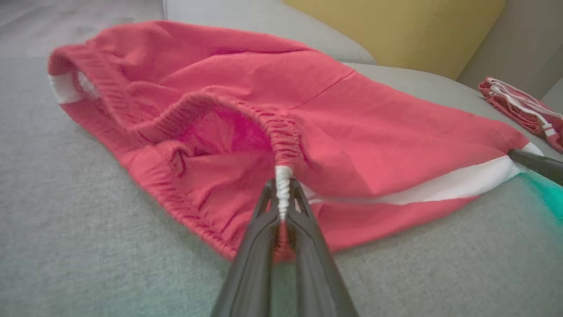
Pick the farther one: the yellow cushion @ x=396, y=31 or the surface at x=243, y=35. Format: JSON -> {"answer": "yellow cushion @ x=396, y=31"}
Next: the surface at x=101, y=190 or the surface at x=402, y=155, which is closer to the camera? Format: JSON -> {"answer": "surface at x=101, y=190"}
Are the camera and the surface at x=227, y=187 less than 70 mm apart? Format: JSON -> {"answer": false}
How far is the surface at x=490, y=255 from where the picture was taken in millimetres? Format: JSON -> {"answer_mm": 134}
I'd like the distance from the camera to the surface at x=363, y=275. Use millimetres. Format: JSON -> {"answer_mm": 108}
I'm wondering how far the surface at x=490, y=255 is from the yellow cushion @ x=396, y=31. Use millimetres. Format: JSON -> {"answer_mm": 715}
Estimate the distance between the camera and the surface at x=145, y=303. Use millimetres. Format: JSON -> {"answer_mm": 82}
